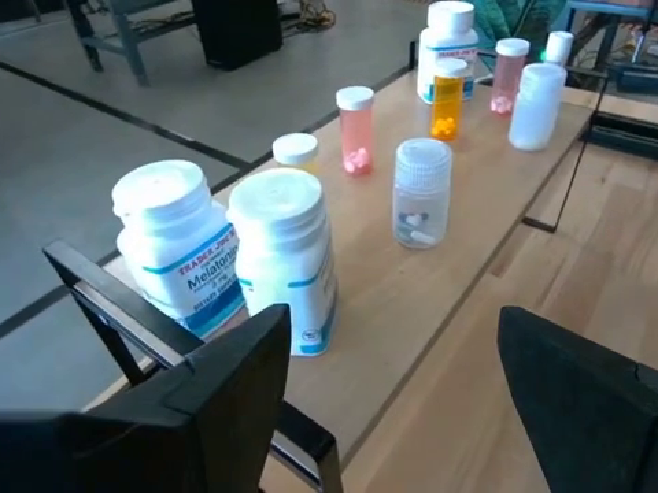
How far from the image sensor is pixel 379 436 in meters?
0.339

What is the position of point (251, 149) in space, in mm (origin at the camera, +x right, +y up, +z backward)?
(-413, 520, -2434)

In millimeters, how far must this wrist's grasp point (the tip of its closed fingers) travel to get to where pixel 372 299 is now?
142

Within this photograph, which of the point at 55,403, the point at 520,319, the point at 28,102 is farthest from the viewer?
the point at 28,102

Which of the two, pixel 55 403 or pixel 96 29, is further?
pixel 96 29

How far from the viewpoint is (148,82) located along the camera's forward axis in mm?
3250

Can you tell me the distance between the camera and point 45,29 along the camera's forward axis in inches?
173.57

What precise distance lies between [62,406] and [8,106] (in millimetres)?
2603

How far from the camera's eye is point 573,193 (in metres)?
0.545

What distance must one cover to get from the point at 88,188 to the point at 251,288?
2.393 meters

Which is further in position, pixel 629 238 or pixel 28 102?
pixel 28 102

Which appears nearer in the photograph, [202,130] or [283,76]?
[202,130]

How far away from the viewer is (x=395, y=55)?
3.393m

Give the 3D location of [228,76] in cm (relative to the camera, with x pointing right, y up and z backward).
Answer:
(-72.1, 123.0, -326.5)

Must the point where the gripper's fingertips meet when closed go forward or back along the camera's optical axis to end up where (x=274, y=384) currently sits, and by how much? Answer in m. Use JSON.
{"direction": "back", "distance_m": 0.017}

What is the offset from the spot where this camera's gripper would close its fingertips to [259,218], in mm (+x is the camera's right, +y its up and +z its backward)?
(-45, 31, -69)

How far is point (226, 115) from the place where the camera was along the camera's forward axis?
9.107 feet

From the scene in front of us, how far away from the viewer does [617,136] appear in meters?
0.612

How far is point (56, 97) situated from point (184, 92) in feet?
2.876

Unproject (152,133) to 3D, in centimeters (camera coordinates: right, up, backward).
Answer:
(-102.0, 65.8, -266.5)

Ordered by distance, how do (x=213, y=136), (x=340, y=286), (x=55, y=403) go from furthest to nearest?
(x=213, y=136) > (x=55, y=403) > (x=340, y=286)

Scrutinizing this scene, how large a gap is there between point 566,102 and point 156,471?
0.473 m

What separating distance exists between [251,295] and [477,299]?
301 millimetres

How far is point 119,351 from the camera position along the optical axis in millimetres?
323

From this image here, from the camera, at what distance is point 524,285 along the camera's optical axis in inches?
17.27

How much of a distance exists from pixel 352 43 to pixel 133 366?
12.450 ft

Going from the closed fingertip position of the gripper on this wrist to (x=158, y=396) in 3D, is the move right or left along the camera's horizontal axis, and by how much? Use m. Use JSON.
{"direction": "left", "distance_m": 0.042}
